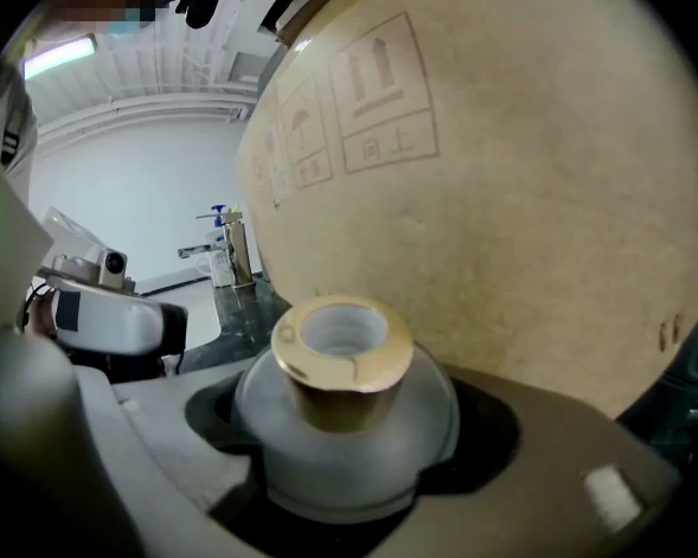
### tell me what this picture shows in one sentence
a wide-angle close-up of a shiny gold ring-shaped piece on a translucent rounded base, with a big cardboard box behind it and a sink with a faucet in the background.

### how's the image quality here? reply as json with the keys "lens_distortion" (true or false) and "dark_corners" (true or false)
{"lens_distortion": true, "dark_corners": true}

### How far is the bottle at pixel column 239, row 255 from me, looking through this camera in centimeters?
Roughly 37.8cm.

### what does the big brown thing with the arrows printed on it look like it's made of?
it looks like it's made of cardboard.

